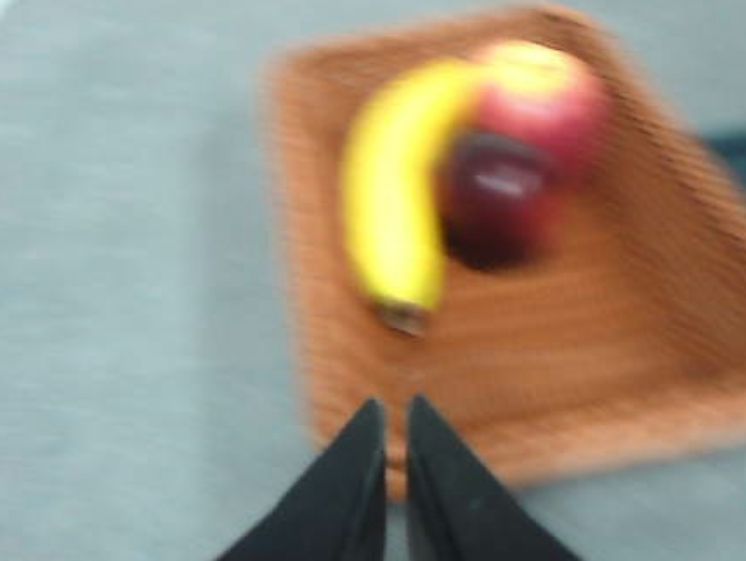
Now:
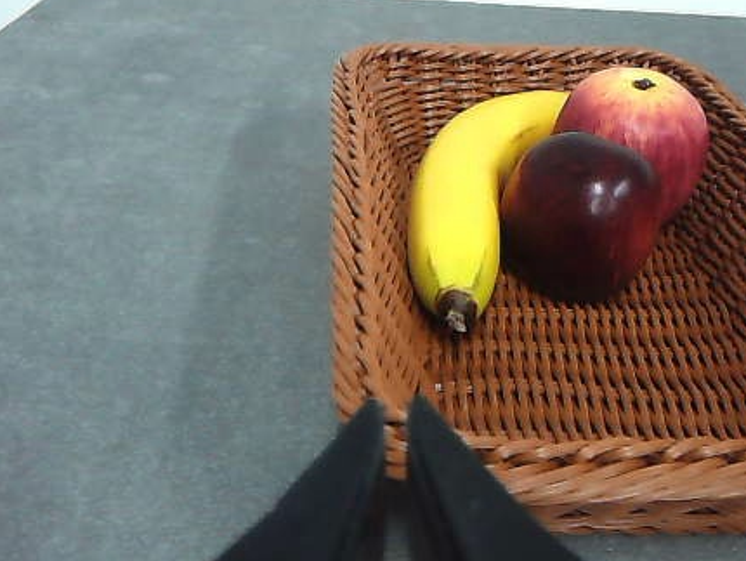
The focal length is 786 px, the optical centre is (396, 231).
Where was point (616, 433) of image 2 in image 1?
[544, 392]
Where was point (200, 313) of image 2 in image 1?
[196, 335]
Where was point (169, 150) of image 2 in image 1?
[138, 170]
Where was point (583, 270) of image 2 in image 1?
[507, 254]
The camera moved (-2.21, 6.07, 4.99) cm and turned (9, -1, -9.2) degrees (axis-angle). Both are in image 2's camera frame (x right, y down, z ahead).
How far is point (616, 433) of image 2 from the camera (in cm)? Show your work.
Match in image 1: (544, 392)
Lens distortion: small
Corrected for the turn = (544, 392) rotated by (-9, 1, 9.2) degrees = (526, 551)
Disparity in y = 551 − 433 = 118 px
Pixels from centre = 551 − 231 = 320 px
Depth = (focal length × move down − pixels from centre × move ahead) ÷ disparity = (786 × 6.07 − 320 × 4.99) ÷ 118 = (4771.02 − 1596.8) ÷ 118 = 3174.22 ÷ 118 = 26.9 cm
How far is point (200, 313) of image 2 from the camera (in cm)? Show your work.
Match in image 1: (196, 335)
Lens distortion: small
Corrected for the turn = (196, 335) rotated by (-9, 1, 9.2) degrees = (180, 429)
Disparity in y = 429 − 313 = 116 px
Pixels from centre = 429 − 231 = 198 px
Depth = (focal length × move down − pixels from centre × move ahead) ÷ disparity = (786 × 6.07 − 198 × 4.99) ÷ 116 = (4771.02 − 988.02) ÷ 116 = 3783 ÷ 116 = 32.6 cm
